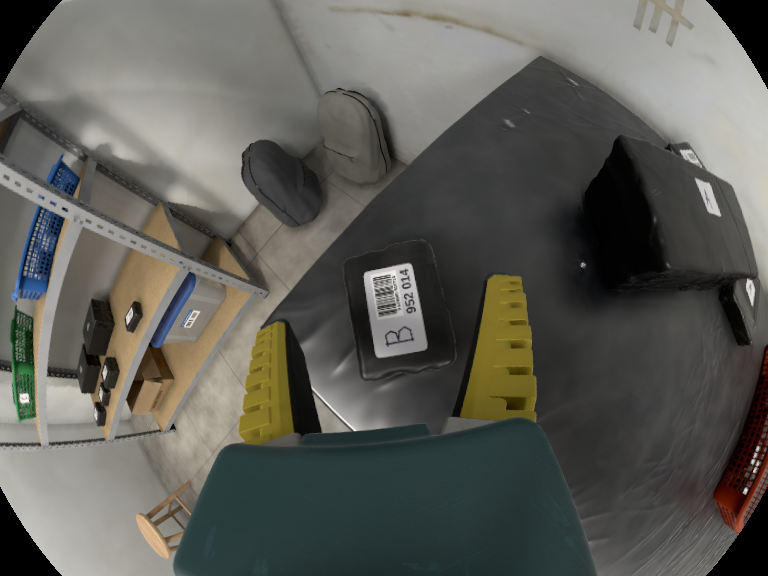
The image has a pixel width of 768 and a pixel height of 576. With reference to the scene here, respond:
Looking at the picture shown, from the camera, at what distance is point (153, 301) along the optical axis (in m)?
0.637

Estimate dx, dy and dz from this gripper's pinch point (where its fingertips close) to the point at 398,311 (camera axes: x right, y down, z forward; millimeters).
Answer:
(8, -1, 39)

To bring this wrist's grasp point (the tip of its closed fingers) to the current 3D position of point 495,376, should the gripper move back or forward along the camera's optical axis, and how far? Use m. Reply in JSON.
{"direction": "back", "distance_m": 0.074}

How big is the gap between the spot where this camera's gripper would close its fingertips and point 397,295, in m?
0.044

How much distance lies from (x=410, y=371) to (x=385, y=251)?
0.088 meters

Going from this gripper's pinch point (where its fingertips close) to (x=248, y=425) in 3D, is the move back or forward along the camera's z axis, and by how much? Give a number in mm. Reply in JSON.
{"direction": "back", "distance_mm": 71}

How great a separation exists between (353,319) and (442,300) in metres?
0.064

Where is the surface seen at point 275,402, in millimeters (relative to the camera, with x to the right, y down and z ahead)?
(-37, 39, 77)

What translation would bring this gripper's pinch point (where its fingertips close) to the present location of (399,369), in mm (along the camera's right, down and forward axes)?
(9, 38, 31)

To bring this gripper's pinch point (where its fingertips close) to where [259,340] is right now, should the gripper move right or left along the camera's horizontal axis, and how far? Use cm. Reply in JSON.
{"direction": "left", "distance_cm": 6.5}

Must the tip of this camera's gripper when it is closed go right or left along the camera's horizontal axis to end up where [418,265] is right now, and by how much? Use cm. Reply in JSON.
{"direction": "right", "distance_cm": 2.3}

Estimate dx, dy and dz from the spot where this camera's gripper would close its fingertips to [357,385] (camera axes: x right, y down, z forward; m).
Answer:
(-0.026, 0.073, 0.091)

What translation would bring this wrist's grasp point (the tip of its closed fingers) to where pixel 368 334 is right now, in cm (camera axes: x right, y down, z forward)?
(-1.2, 1.5, 4.0)

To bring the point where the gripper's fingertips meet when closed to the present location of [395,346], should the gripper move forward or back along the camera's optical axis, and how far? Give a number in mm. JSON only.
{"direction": "forward", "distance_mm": 34}

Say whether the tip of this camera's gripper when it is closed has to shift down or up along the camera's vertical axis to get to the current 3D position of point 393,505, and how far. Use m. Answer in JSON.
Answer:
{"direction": "down", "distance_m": 0.018}

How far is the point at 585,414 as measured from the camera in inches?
7.18

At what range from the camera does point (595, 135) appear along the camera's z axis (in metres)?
0.244

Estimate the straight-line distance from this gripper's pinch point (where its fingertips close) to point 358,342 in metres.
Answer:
0.049

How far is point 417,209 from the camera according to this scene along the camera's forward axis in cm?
25.9

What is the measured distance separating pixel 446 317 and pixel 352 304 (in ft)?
0.219
